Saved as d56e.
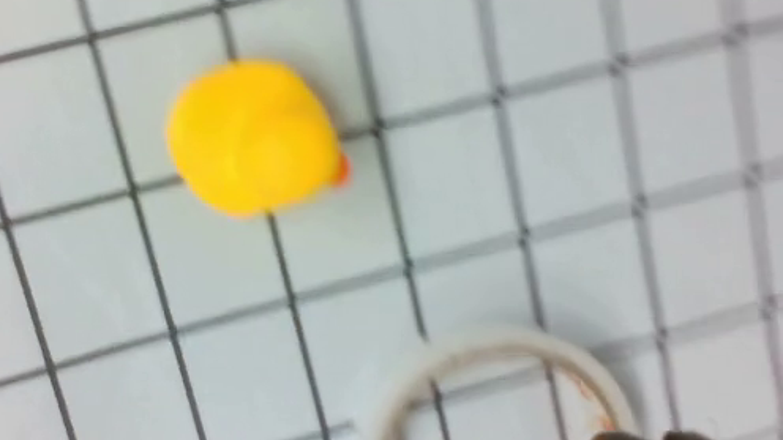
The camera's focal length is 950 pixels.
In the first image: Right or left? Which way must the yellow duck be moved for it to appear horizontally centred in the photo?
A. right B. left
A
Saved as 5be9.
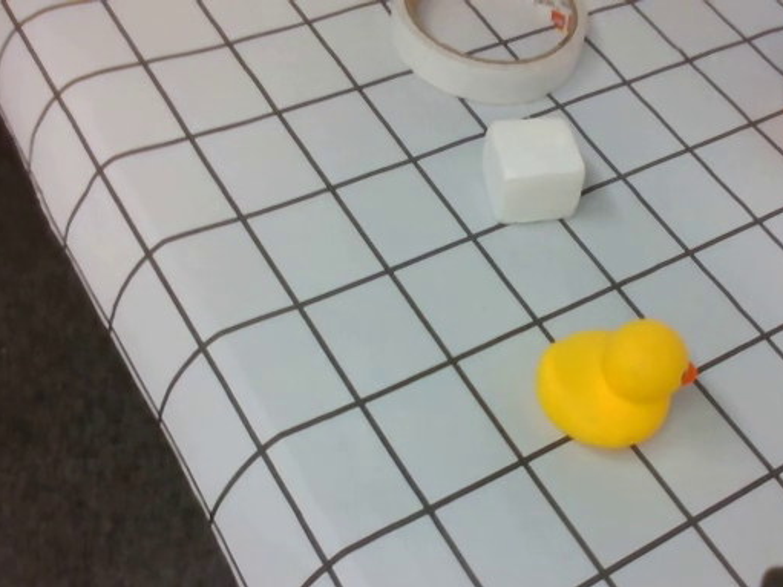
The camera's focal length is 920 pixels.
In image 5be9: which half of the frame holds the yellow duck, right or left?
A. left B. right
B
